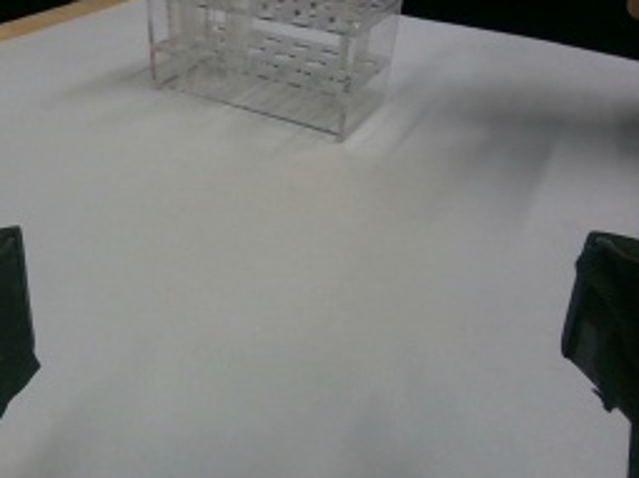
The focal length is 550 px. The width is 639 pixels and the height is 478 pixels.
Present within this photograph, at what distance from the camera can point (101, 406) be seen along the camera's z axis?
18.1 centimetres

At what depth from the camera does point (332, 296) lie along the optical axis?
9.41 inches

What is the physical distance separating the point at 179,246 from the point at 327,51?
0.504 feet

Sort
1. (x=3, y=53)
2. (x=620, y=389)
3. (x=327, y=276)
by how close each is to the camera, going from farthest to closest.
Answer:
(x=3, y=53) → (x=327, y=276) → (x=620, y=389)

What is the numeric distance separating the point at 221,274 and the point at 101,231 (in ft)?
0.220

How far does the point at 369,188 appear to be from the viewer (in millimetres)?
312

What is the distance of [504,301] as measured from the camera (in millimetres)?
248

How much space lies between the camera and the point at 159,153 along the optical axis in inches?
12.63

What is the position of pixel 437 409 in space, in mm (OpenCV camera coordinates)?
(40, 60, 199)

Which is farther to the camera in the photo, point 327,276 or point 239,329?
point 327,276

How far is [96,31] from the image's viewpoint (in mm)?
484

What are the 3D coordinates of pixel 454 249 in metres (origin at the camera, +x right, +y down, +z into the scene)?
(0.064, 0.005, 0.275)

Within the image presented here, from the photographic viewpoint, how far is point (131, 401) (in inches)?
7.27

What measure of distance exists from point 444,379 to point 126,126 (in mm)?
252

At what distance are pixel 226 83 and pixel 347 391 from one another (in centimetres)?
25.1

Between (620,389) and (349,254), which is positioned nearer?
(620,389)

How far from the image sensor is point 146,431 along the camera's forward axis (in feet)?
0.579

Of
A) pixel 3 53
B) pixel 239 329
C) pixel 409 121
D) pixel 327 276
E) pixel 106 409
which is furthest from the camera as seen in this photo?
pixel 3 53

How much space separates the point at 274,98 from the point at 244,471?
0.269m

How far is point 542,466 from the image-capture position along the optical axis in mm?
187

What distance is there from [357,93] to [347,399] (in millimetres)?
233

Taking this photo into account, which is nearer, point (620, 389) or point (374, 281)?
point (620, 389)

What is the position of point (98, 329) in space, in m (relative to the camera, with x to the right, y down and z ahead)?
(-0.088, 0.036, 0.208)
